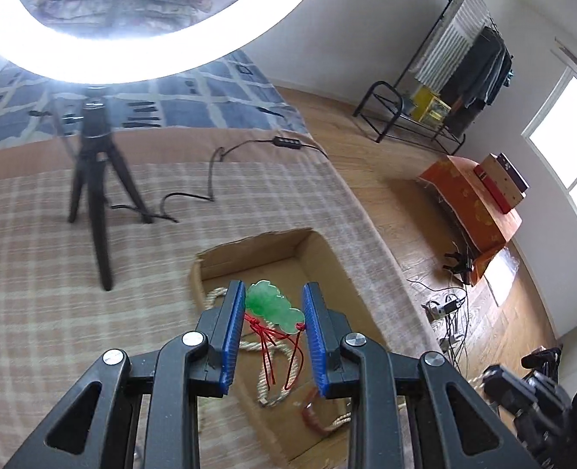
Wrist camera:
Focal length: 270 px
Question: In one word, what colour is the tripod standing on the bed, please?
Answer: Black

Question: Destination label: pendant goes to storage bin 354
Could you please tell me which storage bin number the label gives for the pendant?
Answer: The label says the pendant goes to storage bin 354.

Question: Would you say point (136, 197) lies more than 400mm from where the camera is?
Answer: Nope

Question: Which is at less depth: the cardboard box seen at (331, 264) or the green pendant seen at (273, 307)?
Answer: In this photo, of the cardboard box seen at (331, 264) and the green pendant seen at (273, 307), the one closer to the camera is the green pendant.

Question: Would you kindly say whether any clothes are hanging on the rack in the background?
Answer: Yes, clothes are hanging there.

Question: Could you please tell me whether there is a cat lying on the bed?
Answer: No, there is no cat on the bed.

